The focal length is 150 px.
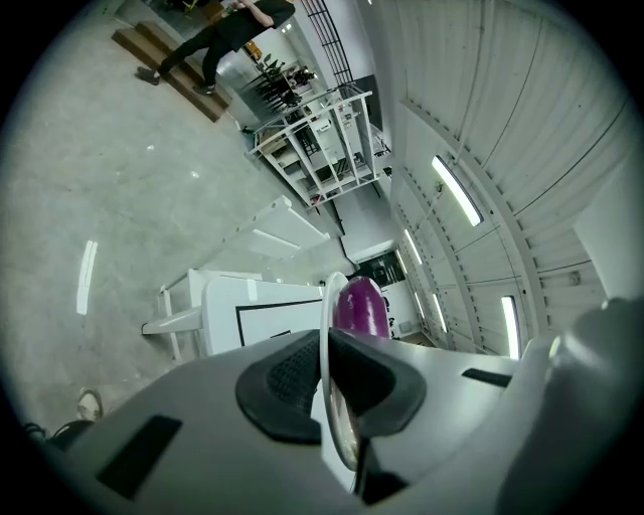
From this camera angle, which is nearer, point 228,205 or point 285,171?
point 228,205

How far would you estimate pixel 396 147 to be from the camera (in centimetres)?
313.0

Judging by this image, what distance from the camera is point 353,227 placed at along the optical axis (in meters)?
4.957

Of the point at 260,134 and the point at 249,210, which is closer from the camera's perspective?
the point at 249,210

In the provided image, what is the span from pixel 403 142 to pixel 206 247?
4.302m

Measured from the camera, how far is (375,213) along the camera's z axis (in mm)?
4819

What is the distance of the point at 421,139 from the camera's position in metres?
2.263

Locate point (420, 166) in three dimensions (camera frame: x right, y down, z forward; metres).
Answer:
(2.216, -2.067, 2.833)

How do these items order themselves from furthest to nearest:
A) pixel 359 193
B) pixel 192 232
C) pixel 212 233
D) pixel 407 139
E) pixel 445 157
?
1. pixel 359 193
2. pixel 407 139
3. pixel 445 157
4. pixel 212 233
5. pixel 192 232

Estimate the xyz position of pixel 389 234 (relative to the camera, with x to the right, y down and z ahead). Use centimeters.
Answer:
(215.6, -70.8, 464.7)

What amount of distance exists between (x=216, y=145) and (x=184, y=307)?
180.3 centimetres

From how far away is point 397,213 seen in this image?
457.6 cm

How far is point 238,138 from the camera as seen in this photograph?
182.7 cm

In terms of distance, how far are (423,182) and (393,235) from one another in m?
1.927

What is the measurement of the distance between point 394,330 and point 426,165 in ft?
14.958

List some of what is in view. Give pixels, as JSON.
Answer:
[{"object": "eggplant", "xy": [357, 305]}]

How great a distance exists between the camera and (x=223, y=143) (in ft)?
4.822

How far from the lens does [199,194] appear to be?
1.024 metres
